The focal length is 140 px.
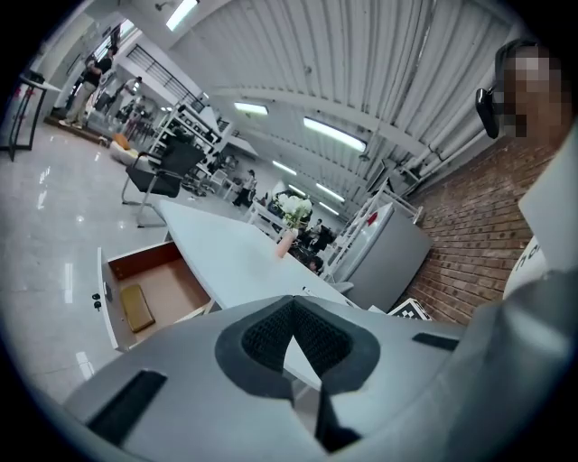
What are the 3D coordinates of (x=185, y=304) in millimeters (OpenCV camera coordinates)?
(-361, 260, 363)

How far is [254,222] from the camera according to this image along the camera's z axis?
2028 millimetres

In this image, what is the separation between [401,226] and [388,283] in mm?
512

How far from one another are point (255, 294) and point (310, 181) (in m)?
4.771

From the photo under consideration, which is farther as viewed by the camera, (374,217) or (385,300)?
(374,217)

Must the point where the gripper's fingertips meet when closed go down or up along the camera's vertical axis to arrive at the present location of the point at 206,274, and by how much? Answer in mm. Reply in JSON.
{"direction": "down", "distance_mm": 43}

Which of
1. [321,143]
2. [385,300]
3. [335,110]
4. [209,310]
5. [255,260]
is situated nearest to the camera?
[209,310]

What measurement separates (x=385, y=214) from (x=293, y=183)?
168.68 inches

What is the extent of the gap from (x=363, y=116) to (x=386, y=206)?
5.390 ft

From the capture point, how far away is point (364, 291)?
1036 millimetres

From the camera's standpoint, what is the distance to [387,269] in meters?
1.005

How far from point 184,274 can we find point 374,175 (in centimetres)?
333.7

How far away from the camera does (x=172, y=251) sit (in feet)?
1.451

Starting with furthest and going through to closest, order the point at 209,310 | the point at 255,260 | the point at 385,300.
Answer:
1. the point at 385,300
2. the point at 255,260
3. the point at 209,310

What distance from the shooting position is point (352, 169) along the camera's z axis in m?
3.407

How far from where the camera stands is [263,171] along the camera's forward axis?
5.042 m

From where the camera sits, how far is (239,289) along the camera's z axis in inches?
11.10

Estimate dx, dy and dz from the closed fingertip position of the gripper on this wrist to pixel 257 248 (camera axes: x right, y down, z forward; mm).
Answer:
(-155, 34, 471)

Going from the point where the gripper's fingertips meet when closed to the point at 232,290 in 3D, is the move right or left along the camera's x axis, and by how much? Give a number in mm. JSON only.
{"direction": "left", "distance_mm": 134}

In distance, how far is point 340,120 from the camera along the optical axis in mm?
2101

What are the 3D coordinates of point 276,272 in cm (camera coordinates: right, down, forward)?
(-5.4, 15.9, 48.5)

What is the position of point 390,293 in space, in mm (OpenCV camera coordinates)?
(861, 570, 978)

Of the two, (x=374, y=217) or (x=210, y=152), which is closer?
(x=374, y=217)

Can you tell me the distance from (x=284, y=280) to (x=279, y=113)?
3922 mm

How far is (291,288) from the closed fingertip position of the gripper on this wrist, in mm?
361

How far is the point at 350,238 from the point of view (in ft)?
5.314

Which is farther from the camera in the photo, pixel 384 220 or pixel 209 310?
pixel 384 220
